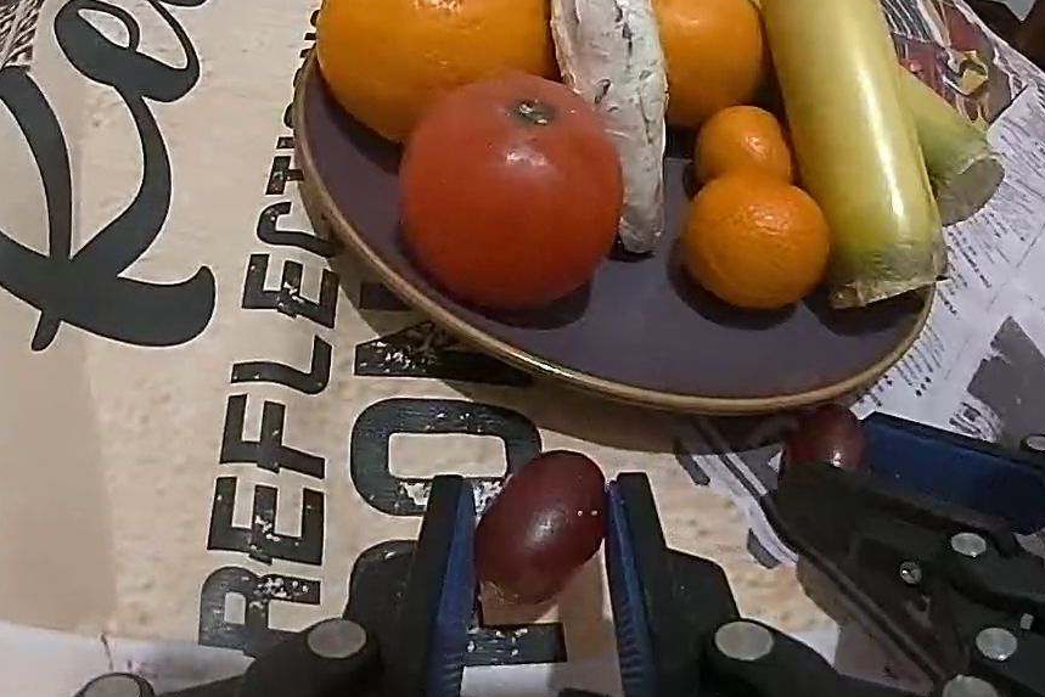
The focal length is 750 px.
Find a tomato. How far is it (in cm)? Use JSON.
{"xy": [513, 186], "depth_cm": 14.1}
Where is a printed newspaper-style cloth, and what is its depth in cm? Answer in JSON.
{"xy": [56, 203], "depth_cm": 16.4}
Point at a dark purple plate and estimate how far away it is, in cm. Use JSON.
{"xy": [666, 352], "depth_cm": 17.3}
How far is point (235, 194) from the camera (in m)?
0.179
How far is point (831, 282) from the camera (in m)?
0.186
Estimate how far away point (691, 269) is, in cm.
18.2
